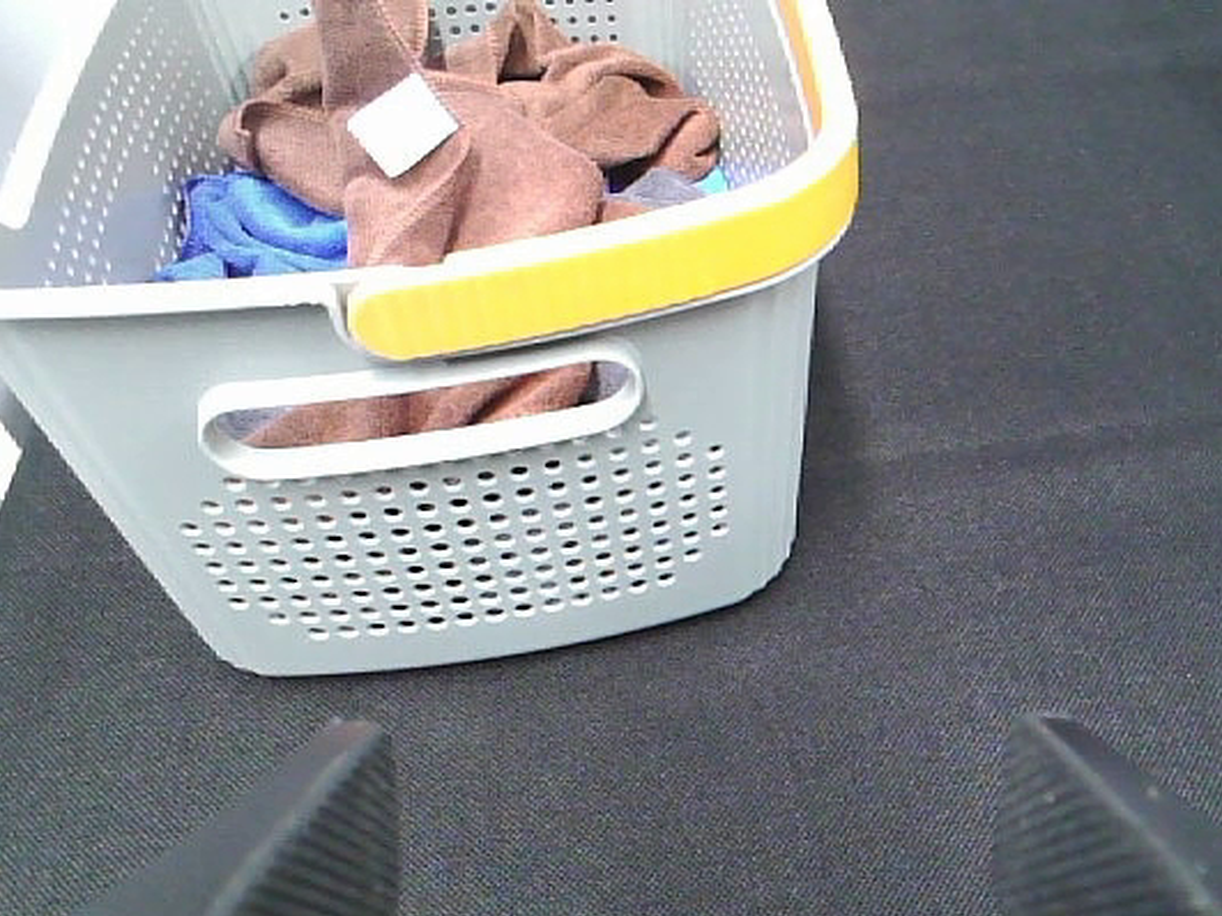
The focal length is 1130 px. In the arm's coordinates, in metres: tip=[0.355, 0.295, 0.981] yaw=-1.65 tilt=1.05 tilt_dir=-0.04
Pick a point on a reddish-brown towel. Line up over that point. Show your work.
Reddish-brown towel: pixel (436, 139)
Where the gripper would land: below the picture
Offset right in the picture ≈ -0.108 m
Offset up in the picture ≈ 0.344 m
Picture right, in the arm's axes = (cos(yaw), sin(yaw)) = (cos(-1.65), sin(-1.65)) = (-0.079, -0.997)
Picture up, in the arm's axes = (-sin(yaw), cos(yaw)) = (0.997, -0.079)
Move = offset right × picture right + offset up × picture up = -0.108 × (-0.079, -0.997) + 0.344 × (0.997, -0.079) = (0.351, 0.080) m
New position = tip + move = (0.355, 0.295) + (0.351, 0.080) = (0.706, 0.375) m
Distance to move = √(0.351² + 0.080²) = 0.360 m
Lined up to begin with (within 0.02 m)? 0.360 ≥ 0.02, so no
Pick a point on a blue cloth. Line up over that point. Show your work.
Blue cloth: pixel (247, 226)
Where the gripper would land: below the picture
Offset right in the picture ≈ -0.195 m
Offset up in the picture ≈ 0.341 m
Picture right, in the arm's axes = (cos(yaw), sin(yaw)) = (cos(-1.65), sin(-1.65)) = (-0.079, -0.997)
Picture up, in the arm's axes = (-sin(yaw), cos(yaw)) = (0.997, -0.079)
Move = offset right × picture right + offset up × picture up = -0.195 × (-0.079, -0.997) + 0.341 × (0.997, -0.079) = (0.355, 0.167) m
New position = tip + move = (0.355, 0.295) + (0.355, 0.167) = (0.710, 0.462) m
Distance to move = √(0.355² + 0.167²) = 0.392 m
Lined up to begin with (within 0.02 m)? 0.392 ≥ 0.02, so no
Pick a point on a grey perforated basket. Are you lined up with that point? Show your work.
Grey perforated basket: pixel (491, 516)
Where the gripper would land: below the picture
Offset right in the picture ≈ -0.071 m
Offset up in the picture ≈ 0.171 m
Picture right, in the arm's axes = (cos(yaw), sin(yaw)) = (cos(-1.65), sin(-1.65)) = (-0.079, -0.997)
Picture up, in the arm's axes = (-sin(yaw), cos(yaw)) = (0.997, -0.079)
Move = offset right × picture right + offset up × picture up = -0.071 × (-0.079, -0.997) + 0.171 × (0.997, -0.079) = (0.176, 0.057) m
New position = tip + move = (0.355, 0.295) + (0.176, 0.057) = (0.531, 0.352) m
Distance to move = √(0.176² + 0.057²) = 0.185 m
Lined up (within 0.02 m)? 0.185 ≥ 0.02, so no
